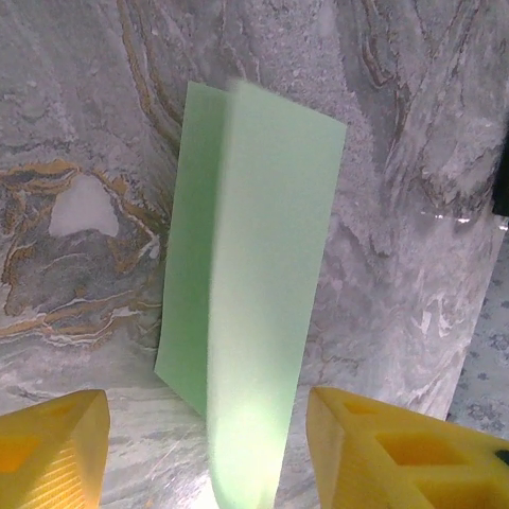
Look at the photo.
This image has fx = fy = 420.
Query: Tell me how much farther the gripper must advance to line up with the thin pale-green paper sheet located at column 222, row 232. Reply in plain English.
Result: The approach-axis offset between the TCP and the thin pale-green paper sheet located at column 222, row 232 is 5.3 centimetres.
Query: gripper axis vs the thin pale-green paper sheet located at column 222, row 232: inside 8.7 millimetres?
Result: no
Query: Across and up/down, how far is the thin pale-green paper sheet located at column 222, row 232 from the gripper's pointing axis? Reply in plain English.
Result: The in-plane displacement from the gripper axis to the thin pale-green paper sheet located at column 222, row 232 amounts to 0.5 centimetres to the right and 2.1 centimetres up.
